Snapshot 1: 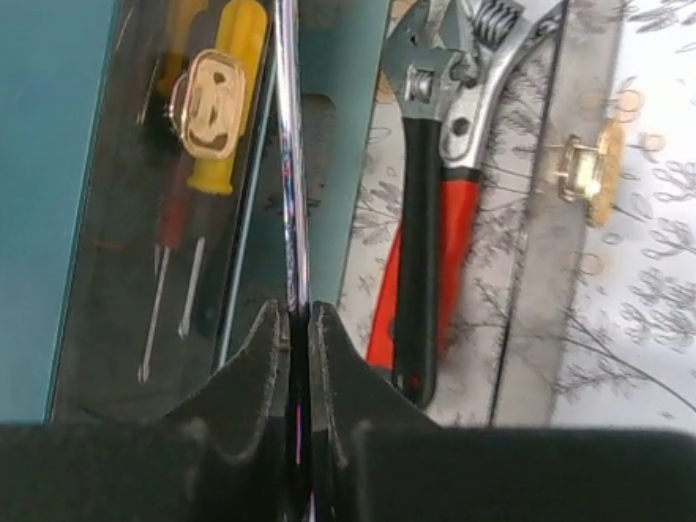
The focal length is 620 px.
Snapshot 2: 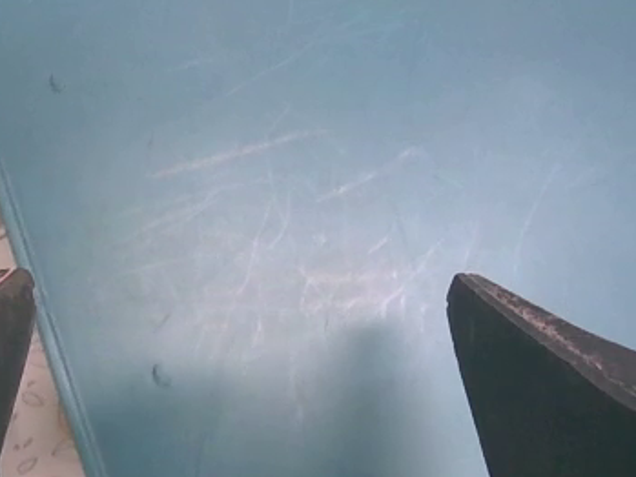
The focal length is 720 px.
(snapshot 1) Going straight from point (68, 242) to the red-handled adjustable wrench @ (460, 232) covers 6.4 inches.
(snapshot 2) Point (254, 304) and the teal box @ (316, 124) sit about 2.0 inches from each other.
